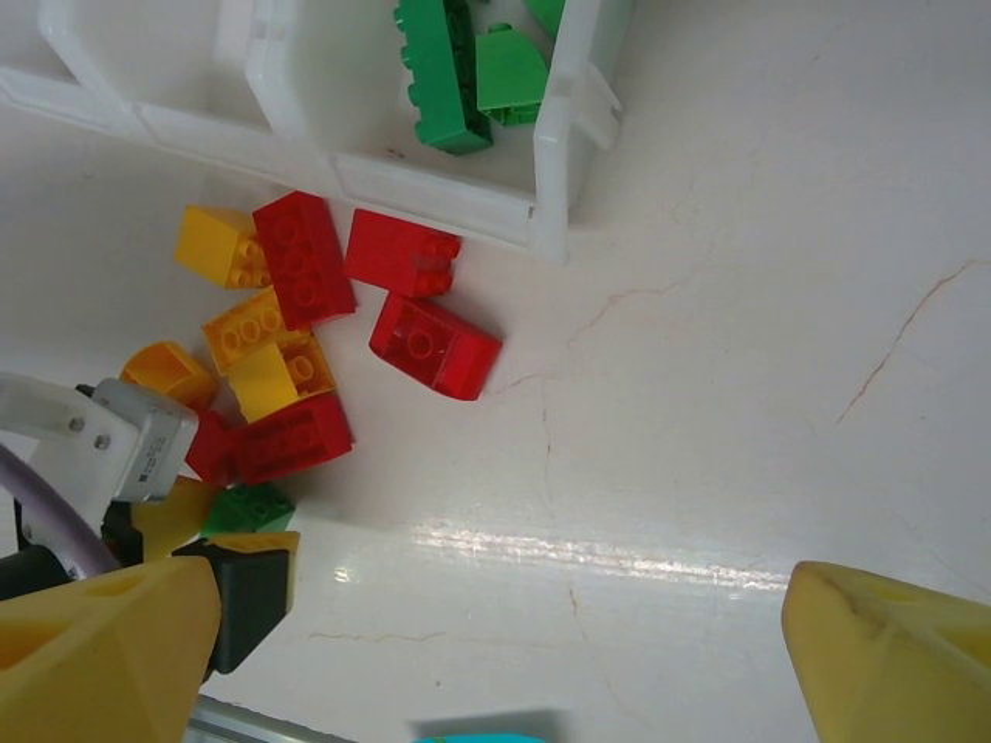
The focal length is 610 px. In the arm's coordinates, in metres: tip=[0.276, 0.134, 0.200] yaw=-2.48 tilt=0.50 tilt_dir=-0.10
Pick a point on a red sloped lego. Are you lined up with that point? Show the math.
Red sloped lego: pixel (298, 236)
Spot straight below the gripper: (656, 397)
Error right in the image ≈ -0.173 m
Error up in the image ≈ 0.074 m
Image right, in the arm's axes = (cos(yaw), sin(yaw)) = (cos(-2.48), sin(-2.48)) = (-0.789, -0.614)
Image up, in the arm's axes = (-sin(yaw), cos(yaw)) = (0.614, -0.789)
Move = error right · image right + error up · image up = -0.173 · (-0.789, -0.614) + 0.074 · (0.614, -0.789) = (0.182, 0.048) m
New position = tip + move = (0.276, 0.134) + (0.182, 0.048) = (0.458, 0.182) m
Distance to move = √(0.182² + 0.048²) = 0.188 m
Lined up (within 0.02 m)? 0.188 ≥ 0.02, so no
